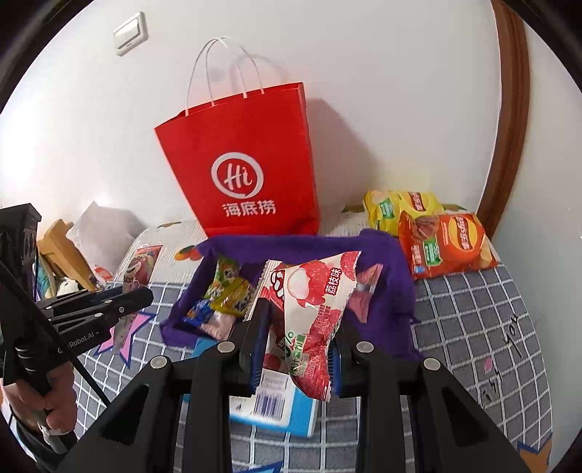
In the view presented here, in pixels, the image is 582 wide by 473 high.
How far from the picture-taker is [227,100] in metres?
0.316

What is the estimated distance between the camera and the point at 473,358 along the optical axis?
0.210 m

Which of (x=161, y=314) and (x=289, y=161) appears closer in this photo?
(x=289, y=161)

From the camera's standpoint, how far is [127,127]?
13.95 inches

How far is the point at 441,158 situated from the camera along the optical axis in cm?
39.3

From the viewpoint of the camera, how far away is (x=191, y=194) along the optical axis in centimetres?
35.6

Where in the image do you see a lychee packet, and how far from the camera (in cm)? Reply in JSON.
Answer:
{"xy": [316, 302], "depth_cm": 9.7}

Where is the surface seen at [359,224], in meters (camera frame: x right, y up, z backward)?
(0.131, 0.048, -0.444)

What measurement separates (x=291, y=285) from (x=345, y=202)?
421mm

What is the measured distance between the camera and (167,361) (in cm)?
6.2

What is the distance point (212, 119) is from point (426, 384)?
33.8 centimetres

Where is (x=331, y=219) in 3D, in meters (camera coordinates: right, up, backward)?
(0.076, 0.059, -0.463)

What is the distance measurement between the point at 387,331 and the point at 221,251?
31.2 centimetres

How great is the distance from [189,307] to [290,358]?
279 millimetres

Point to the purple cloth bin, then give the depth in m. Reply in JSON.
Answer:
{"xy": [393, 276], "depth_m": 0.308}

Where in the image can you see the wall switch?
(131, 34)

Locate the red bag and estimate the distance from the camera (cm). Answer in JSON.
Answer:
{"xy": [251, 160], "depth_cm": 30.2}

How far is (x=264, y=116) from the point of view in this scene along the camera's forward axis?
0.838 ft

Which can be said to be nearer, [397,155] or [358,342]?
[358,342]

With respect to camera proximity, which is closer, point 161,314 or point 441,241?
point 441,241

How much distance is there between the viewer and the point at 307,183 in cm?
33.3
